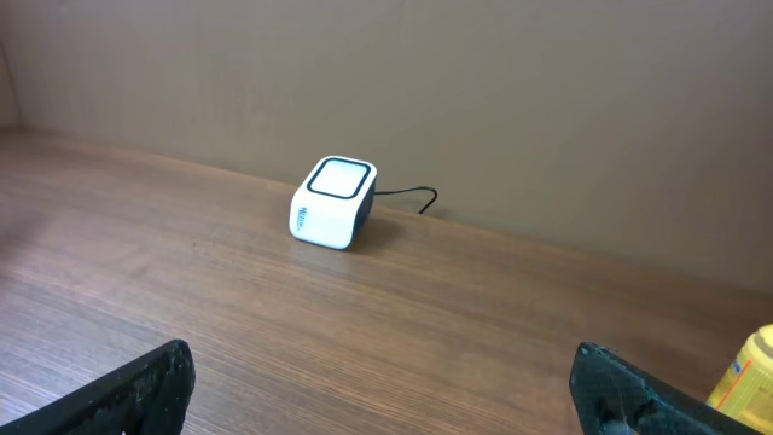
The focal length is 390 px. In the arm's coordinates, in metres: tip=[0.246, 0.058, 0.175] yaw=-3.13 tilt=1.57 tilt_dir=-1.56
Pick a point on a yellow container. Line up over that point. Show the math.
Yellow container: at (742, 396)
Going straight down, the gripper lands: below the picture
Gap right in the picture ≈ 0.295 m
Gap up in the picture ≈ 0.146 m
Picture right, in the arm's axes = (cos(yaw), sin(yaw)) = (cos(-3.13), sin(-3.13)) = (-1.000, -0.012)
Picture up, in the arm's axes = (-sin(yaw), cos(yaw)) = (0.012, -1.000)
Move = gap right * picture right + gap up * picture up = 0.295 * (-1.000, -0.012) + 0.146 * (0.012, -1.000) = (-0.293, -0.150) m
New position = tip + move = (0.246, 0.058) + (-0.293, -0.150) = (-0.047, -0.092) m
Distance to move = sqrt((-0.293)^2 + (-0.150)^2) = 0.329 m
Lined up to begin with (within 0.02 m)? 0.329 >= 0.02, so no
